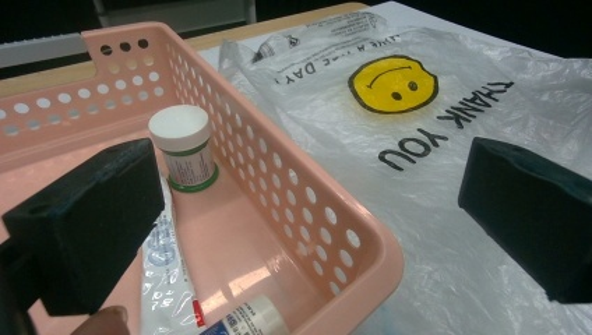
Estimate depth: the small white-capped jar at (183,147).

about 203 millimetres

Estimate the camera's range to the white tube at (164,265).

about 178 millimetres

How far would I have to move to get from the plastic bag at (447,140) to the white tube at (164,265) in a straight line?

about 264 millimetres

